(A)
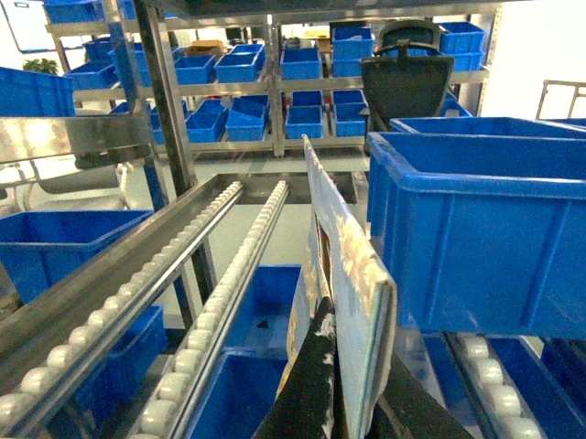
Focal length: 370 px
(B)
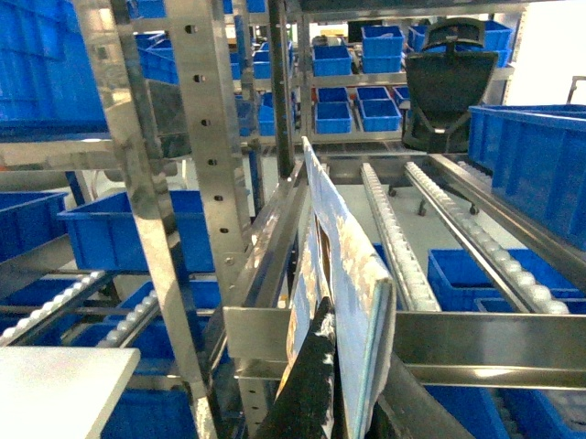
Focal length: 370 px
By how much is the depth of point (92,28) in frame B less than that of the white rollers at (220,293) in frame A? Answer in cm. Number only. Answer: 20.6
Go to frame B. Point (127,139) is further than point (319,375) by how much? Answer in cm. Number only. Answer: 33.6
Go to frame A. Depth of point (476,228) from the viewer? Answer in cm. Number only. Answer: 35.1
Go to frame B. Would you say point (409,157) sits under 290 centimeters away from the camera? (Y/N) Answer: Y
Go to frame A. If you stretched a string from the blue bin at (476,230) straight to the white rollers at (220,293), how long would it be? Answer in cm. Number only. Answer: 37.0
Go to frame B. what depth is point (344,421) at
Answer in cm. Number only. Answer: 7.8
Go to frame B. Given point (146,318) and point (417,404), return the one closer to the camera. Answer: point (417,404)
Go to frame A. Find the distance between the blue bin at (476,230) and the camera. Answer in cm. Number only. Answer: 35.2
